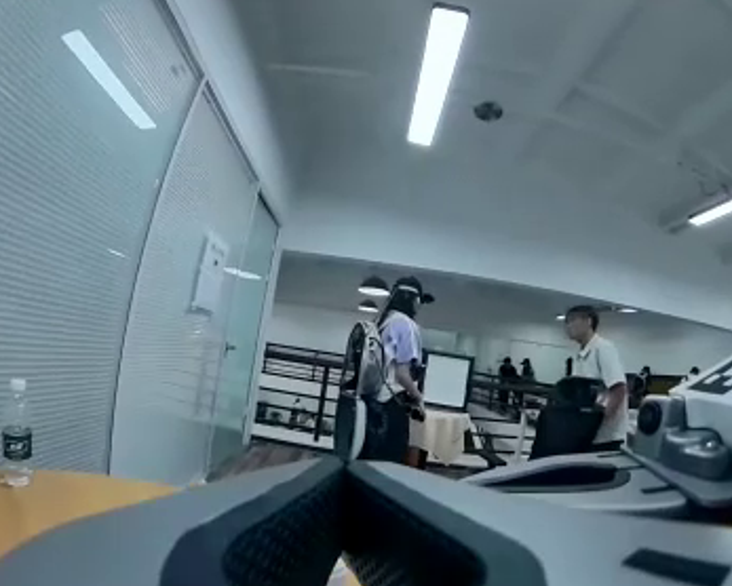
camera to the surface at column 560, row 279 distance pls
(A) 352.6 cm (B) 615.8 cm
(A)
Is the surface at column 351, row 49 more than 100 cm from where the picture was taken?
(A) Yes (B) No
(A)
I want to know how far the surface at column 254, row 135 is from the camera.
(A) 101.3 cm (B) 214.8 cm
(B)
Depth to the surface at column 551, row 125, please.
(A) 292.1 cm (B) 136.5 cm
(A)
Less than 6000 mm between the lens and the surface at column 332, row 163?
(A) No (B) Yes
(B)
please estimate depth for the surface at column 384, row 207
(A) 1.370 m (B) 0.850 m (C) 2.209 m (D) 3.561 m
(D)
